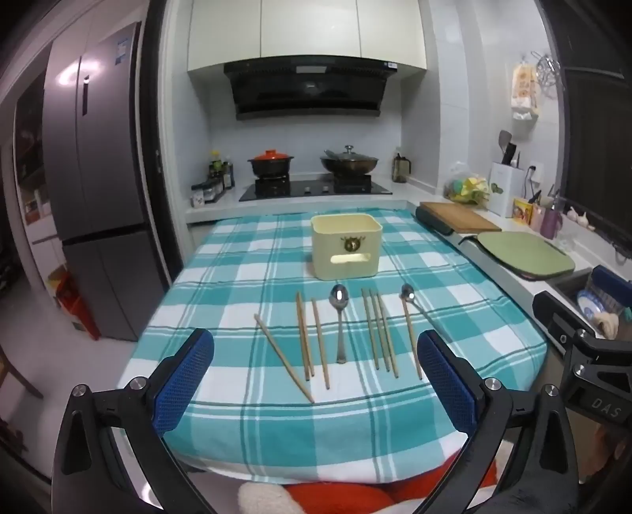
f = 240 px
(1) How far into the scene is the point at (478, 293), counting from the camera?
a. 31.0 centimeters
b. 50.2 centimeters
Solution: b
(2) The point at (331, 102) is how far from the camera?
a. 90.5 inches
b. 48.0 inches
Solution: b
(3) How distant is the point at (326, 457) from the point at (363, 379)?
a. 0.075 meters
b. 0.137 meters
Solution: b
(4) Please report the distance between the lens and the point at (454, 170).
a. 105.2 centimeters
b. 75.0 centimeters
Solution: a
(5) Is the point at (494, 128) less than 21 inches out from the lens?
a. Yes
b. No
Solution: b
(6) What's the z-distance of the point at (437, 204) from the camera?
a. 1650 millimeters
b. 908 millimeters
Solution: b
